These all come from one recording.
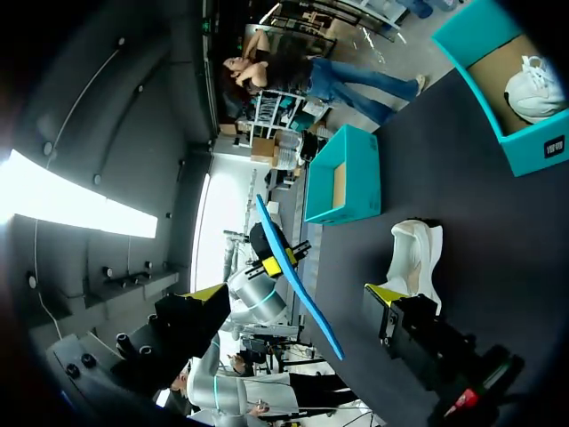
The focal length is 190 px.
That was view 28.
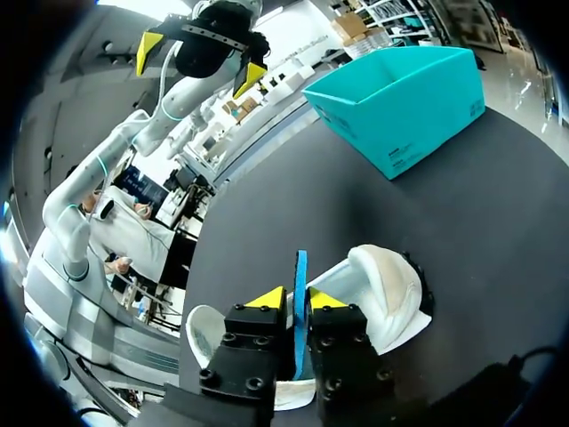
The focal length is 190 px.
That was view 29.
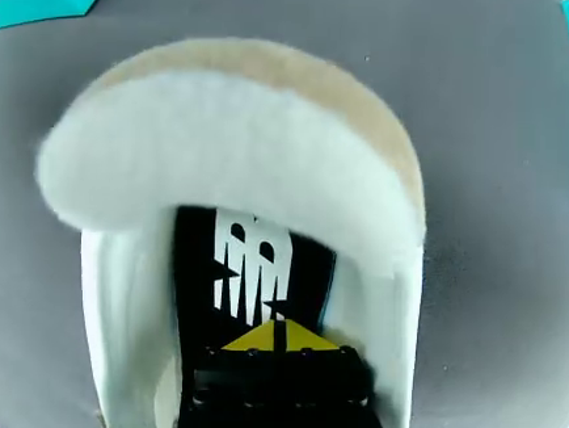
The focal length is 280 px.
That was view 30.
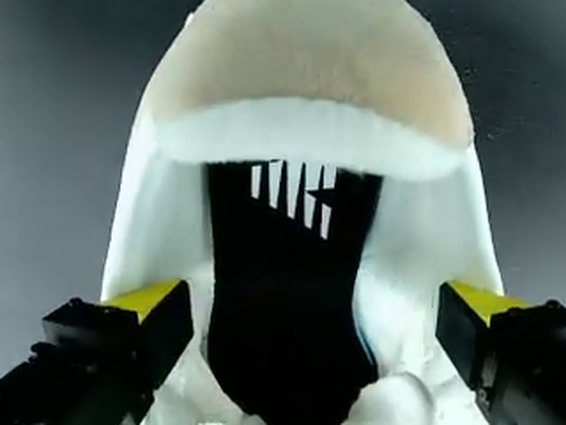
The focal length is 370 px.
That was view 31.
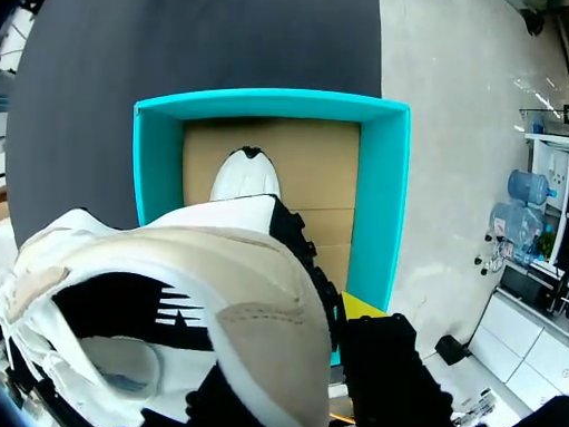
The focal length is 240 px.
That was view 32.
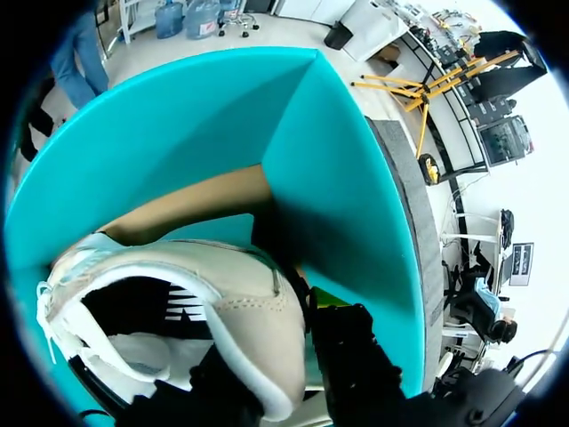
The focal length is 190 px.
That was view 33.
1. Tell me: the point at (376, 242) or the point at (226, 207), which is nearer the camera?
the point at (376, 242)
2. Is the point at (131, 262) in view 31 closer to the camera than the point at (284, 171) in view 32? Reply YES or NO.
YES
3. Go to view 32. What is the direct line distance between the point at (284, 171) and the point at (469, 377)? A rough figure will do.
9 feet
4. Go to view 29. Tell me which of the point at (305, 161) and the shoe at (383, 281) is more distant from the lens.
the point at (305, 161)
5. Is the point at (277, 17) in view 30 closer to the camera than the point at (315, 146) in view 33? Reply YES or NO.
NO
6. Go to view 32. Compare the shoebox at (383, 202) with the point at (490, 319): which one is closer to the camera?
the shoebox at (383, 202)
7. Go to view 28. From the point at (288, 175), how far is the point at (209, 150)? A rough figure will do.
9 feet
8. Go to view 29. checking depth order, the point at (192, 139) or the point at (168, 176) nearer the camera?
the point at (192, 139)
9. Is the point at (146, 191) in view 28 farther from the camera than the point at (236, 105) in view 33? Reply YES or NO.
YES
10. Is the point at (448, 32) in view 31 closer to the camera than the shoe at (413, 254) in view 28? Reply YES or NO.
YES
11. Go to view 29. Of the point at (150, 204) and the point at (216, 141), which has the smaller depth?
the point at (150, 204)
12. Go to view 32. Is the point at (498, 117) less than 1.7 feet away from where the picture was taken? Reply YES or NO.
NO
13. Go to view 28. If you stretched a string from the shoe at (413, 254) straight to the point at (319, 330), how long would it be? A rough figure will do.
2 feet
